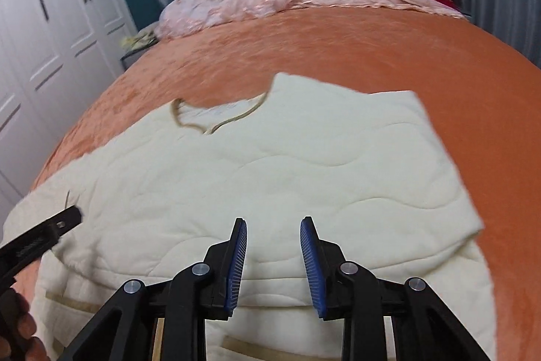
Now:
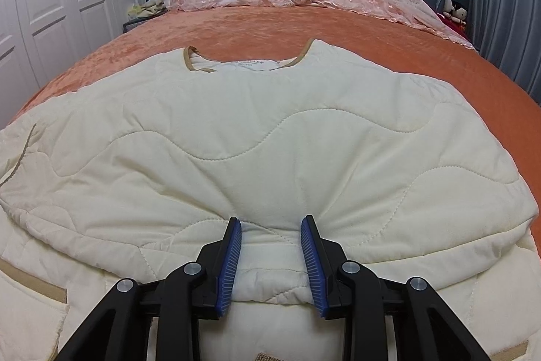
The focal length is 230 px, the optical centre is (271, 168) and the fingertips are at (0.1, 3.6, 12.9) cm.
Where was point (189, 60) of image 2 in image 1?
[177, 114]
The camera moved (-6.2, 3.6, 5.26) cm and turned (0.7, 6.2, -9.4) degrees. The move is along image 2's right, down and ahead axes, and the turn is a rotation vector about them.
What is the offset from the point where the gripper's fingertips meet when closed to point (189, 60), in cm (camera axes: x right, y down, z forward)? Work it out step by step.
Match in image 1: (177, 114)
Lens distortion: too large to triangulate
Estimated depth ~ 26.9 cm
Right of the camera ~ -10.9 cm
Down from the camera ~ -14.4 cm
From the fingertips = (right, down, depth) - fingertips = (-10.9, -14.4, 26.9) - (0.1, 3.6, 12.9) = (-11.0, -18.0, 14.0) cm
Between the fingers? no
